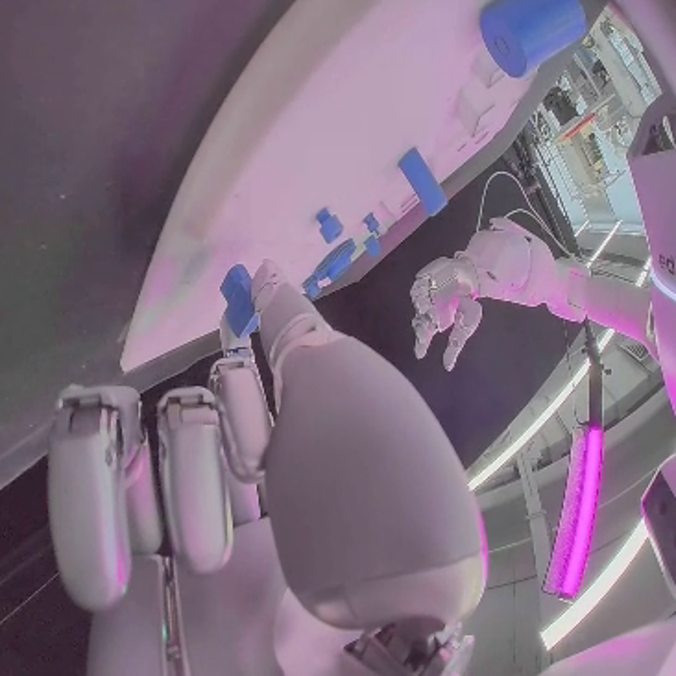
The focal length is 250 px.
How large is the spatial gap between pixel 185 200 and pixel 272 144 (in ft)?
0.12

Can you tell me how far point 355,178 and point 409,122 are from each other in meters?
0.04

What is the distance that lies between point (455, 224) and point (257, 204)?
2.805 feet

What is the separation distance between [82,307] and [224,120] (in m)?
0.09

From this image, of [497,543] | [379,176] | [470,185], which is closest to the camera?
[379,176]

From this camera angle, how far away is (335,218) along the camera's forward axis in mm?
138

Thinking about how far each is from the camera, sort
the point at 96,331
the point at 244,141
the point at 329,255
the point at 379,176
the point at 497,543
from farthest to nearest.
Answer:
the point at 497,543 > the point at 329,255 > the point at 379,176 > the point at 96,331 > the point at 244,141

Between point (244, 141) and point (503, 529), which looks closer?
point (244, 141)

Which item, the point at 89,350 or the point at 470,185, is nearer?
the point at 89,350

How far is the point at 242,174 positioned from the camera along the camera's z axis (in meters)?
0.07

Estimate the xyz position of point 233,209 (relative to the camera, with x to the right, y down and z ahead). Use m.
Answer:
(-0.038, -0.040, 0.085)

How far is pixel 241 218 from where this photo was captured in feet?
0.31

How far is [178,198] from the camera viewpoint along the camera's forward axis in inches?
3.04

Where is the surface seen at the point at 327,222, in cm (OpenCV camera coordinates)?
(-0.5, -5.2, 13.7)

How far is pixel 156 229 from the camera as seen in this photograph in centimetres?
8.1

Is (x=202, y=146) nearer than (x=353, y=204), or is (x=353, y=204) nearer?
(x=202, y=146)

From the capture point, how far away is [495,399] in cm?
127.1

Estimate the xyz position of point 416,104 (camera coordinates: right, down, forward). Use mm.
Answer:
(43, -96, 106)

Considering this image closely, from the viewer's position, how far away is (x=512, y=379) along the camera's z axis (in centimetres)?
125.8

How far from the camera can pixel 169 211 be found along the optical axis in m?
0.08

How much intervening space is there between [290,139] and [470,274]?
1.200ft

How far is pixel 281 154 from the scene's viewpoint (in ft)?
0.26

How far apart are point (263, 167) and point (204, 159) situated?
0.02 meters
